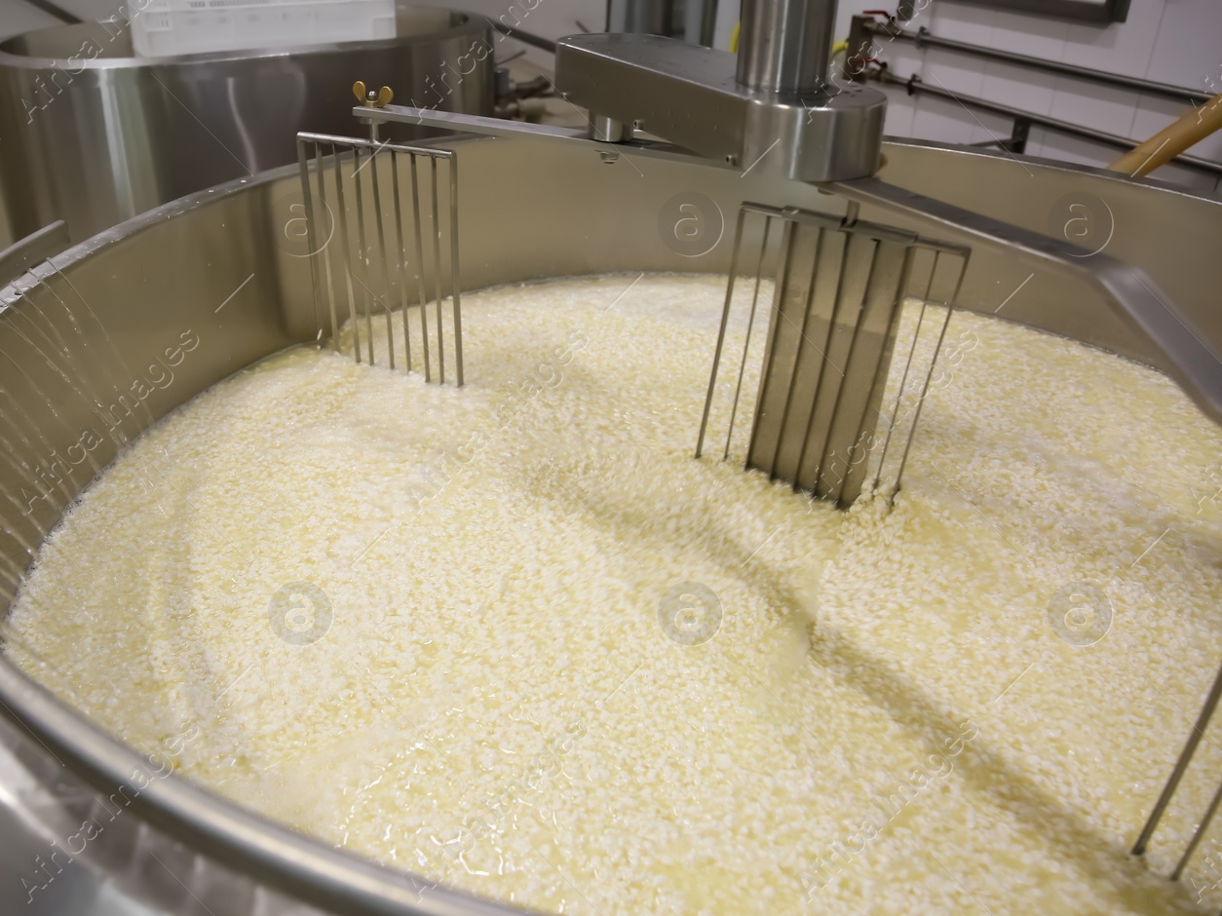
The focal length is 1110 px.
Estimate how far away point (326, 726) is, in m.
1.244
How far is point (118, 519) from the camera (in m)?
1.505
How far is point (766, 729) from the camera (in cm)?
123.9
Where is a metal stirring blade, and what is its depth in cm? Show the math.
Pixel: (833, 347)
Opposite edges: (812, 494), (852, 219)
Apparent span = sqrt((852 - 812)^2 + (494 - 219)^2) = 278 px
Actual span: about 38.1 cm
Distance from the camera = focal length * actual span / apparent span = 1110 * 38.1 / 278 = 152.1 cm
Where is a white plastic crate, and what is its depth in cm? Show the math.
Pixel: (262, 17)
Opposite edges: (132, 26), (394, 11)
Apparent span = sqrt((394 - 132)^2 + (26 - 11)^2) = 262 px
Actual span: about 54.6 cm
Distance from the camera = focal length * actual span / apparent span = 1110 * 54.6 / 262 = 231.3 cm
